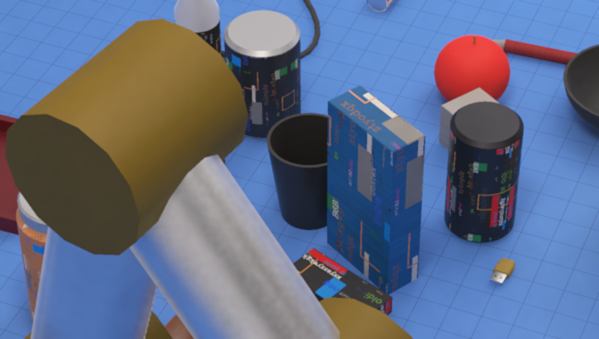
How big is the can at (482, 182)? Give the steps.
True size ≈ 13.3 cm
Opposite edges: (478, 242), (488, 101)
Size in the image = sqrt((488 - 478)^2 + (242 - 101)^2) = 141 px
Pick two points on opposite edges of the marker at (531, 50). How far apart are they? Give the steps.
True size ≈ 7.8 cm
Opposite edges: (497, 44), (571, 58)
Size in the image = sqrt((571 - 497)^2 + (58 - 44)^2) = 75 px
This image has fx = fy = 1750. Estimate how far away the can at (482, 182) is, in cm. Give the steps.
Depth = focal length * true size / size in the image = 1750 * 13.3 / 141 = 165.1 cm
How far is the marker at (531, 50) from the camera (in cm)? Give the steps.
Depth = focal length * true size / size in the image = 1750 * 7.8 / 75 = 182.0 cm
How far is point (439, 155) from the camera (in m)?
1.723
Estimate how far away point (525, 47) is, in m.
1.833
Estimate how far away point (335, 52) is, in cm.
184.9
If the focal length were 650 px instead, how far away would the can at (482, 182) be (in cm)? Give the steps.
Depth = focal length * true size / size in the image = 650 * 13.3 / 141 = 61.3 cm
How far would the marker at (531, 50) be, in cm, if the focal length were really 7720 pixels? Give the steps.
Depth = focal length * true size / size in the image = 7720 * 7.8 / 75 = 802.9 cm
